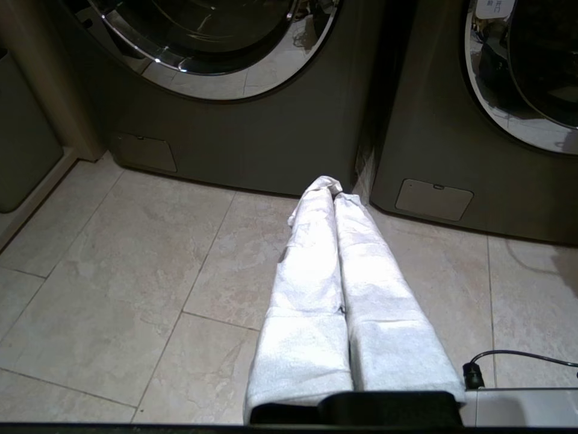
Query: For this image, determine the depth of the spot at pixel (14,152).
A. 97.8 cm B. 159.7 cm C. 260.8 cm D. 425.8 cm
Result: A
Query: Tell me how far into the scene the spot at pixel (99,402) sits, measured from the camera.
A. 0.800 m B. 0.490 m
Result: A
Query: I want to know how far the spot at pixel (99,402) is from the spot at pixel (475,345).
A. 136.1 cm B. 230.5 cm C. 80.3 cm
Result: C
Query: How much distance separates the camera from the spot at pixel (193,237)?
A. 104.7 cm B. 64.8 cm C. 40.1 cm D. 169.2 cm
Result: A
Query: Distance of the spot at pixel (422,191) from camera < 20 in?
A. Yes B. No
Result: B
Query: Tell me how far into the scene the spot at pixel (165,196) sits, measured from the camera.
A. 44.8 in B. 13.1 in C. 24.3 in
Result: A
